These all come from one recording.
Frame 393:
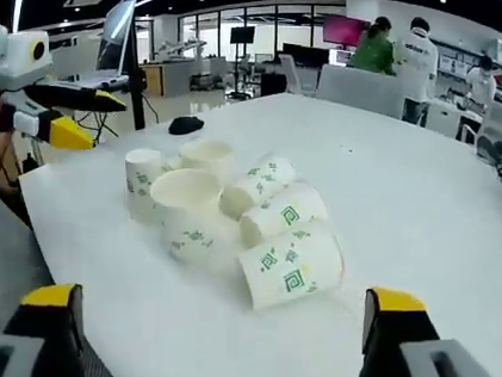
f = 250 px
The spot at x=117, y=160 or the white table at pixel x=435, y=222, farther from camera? spot at x=117, y=160
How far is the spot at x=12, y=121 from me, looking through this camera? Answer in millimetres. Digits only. 144
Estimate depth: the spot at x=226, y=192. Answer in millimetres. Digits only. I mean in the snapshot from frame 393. 329
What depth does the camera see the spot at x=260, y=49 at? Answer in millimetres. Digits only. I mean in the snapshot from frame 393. 4947
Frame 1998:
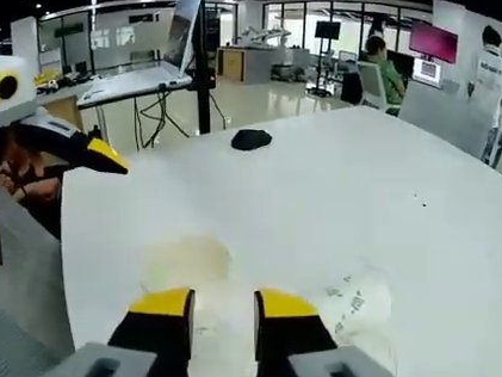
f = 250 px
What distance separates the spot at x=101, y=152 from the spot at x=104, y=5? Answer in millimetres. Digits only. 6278
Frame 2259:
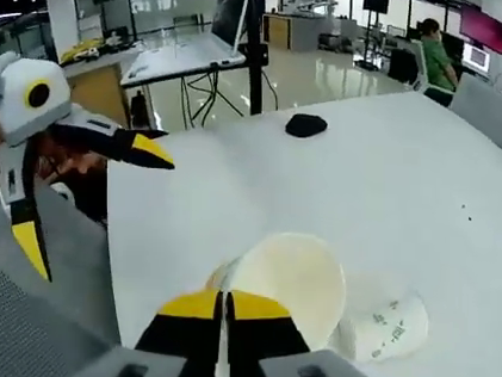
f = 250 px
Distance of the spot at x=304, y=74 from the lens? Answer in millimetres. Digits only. 3255
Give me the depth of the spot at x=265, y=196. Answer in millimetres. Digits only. 404
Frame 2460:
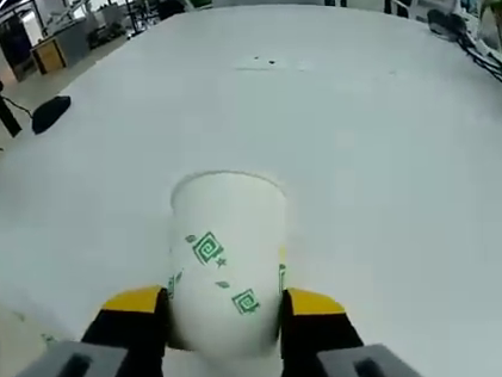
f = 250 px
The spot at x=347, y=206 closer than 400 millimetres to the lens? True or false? True.
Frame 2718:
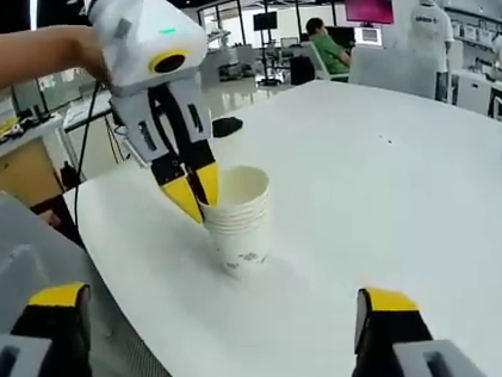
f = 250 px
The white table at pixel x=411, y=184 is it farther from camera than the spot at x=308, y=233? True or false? True.
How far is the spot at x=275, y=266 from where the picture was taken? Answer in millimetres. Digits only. 289
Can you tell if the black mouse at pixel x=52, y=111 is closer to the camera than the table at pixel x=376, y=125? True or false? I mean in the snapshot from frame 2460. False.
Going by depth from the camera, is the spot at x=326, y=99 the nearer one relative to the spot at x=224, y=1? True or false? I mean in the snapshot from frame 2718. True.
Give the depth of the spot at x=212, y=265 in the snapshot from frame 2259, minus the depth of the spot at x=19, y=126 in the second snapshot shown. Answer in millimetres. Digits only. 139
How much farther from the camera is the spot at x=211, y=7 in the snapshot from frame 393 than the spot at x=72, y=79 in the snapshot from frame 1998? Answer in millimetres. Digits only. 3101
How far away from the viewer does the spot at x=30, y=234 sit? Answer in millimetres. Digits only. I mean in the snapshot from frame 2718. 230
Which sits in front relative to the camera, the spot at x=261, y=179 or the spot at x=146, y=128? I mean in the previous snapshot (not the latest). spot at x=261, y=179
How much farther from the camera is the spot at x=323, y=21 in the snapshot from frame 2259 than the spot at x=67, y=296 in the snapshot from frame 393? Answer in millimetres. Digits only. 4042
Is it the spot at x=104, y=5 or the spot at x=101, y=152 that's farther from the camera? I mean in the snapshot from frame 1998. spot at x=104, y=5
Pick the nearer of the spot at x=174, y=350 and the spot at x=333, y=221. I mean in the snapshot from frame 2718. spot at x=174, y=350
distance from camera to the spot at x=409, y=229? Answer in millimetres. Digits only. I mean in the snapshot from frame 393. 328
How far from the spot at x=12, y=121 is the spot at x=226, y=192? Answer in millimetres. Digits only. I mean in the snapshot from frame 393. 269
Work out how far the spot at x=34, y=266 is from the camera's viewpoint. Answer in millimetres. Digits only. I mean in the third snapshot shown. 135
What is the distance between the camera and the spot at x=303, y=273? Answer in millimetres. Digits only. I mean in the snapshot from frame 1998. 302
